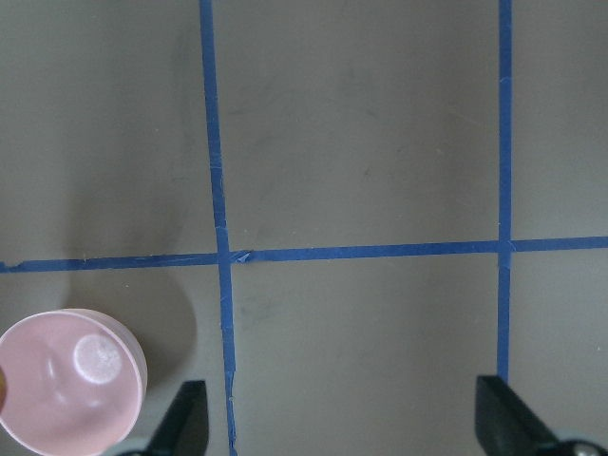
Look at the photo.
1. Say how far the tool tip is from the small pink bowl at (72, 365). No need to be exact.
13 in
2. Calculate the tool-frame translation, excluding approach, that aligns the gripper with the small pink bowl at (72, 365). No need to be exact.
9 in to the left; 3 in down
